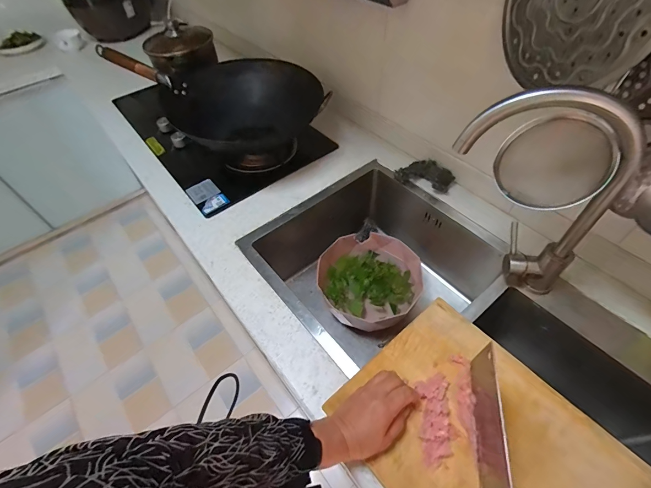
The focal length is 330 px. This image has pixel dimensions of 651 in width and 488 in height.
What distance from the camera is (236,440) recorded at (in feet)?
1.081

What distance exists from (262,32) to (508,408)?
1.611m

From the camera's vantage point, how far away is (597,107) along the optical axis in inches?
15.07

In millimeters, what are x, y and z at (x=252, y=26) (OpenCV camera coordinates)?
(-307, -914, 1405)

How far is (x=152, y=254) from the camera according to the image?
1.524 m

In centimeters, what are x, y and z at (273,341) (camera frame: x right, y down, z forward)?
(-9.0, 16.9, 58.0)

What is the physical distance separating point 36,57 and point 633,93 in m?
1.572

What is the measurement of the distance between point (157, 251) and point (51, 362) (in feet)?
1.811

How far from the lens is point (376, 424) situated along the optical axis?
0.435 metres

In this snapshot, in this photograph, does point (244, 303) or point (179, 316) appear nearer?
point (244, 303)

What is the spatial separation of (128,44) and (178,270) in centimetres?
90.8

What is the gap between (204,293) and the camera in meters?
1.450

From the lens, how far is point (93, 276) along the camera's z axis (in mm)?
1423

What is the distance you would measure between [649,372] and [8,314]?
186.1 cm

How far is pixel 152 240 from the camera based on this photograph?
1.533 meters

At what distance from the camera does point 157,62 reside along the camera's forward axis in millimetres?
946

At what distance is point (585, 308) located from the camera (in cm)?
59.8

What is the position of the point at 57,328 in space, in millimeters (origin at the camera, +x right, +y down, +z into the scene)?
(-1022, 322, 1272)

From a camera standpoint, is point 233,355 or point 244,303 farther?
point 233,355

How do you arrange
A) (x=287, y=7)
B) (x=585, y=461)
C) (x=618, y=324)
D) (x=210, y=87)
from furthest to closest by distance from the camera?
1. (x=287, y=7)
2. (x=210, y=87)
3. (x=618, y=324)
4. (x=585, y=461)

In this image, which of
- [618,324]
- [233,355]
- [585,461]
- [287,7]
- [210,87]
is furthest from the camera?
[287,7]

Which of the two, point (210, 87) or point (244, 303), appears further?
point (210, 87)

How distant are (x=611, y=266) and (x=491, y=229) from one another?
215 mm
